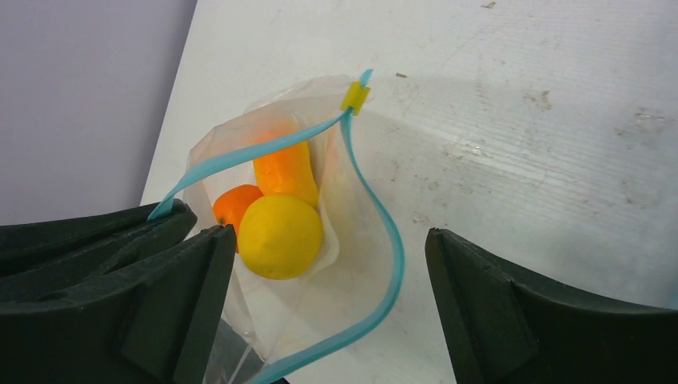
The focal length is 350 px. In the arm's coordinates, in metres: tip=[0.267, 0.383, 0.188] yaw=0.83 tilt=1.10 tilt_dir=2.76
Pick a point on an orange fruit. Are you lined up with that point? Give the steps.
Orange fruit: at (232, 204)
Going straight down, the gripper lands at: (450, 232)
Gap right in the picture ≈ -0.198 m
Gap up in the picture ≈ 0.028 m
Picture right, in the arm's axes = (cos(yaw), sin(yaw)) = (cos(0.83), sin(0.83)) = (0.675, 0.738)
Picture up, in the arm's axes = (-sin(yaw), cos(yaw)) = (-0.738, 0.675)
Move = gap right × picture right + gap up × picture up = -0.198 × (0.675, 0.738) + 0.028 × (-0.738, 0.675) = (-0.154, -0.127) m
Target = tip + move = (0.267, 0.383) + (-0.154, -0.127) = (0.113, 0.256) m
Distance to move = √((-0.154)² + (-0.127)²) = 0.200 m
Lined up (within 0.02 m)? 0.200 ≥ 0.02, so no
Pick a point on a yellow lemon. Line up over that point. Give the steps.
Yellow lemon: at (281, 224)
Going straight down, the gripper lands at: (450, 232)
Gap right in the picture ≈ -0.123 m
Gap up in the picture ≈ 0.007 m
Picture right, in the arm's axes = (cos(yaw), sin(yaw)) = (cos(0.83), sin(0.83)) = (0.675, 0.738)
Picture up, in the arm's axes = (-sin(yaw), cos(yaw)) = (-0.738, 0.675)
Move = gap right × picture right + gap up × picture up = -0.123 × (0.675, 0.738) + 0.007 × (-0.738, 0.675) = (-0.088, -0.086) m
Target = tip + move = (0.267, 0.383) + (-0.088, -0.086) = (0.179, 0.297) m
Distance to move = √((-0.088)² + (-0.086)²) = 0.123 m
Lined up already (within 0.02 m)? 0.123 ≥ 0.02, so no
